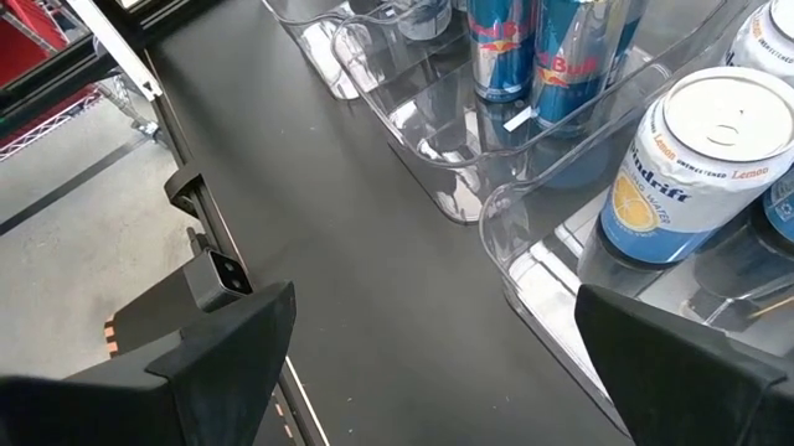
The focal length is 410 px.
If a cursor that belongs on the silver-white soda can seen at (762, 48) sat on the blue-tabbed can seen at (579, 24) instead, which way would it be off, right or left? Left.
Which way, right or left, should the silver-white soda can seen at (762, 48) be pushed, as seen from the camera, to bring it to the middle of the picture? Left.
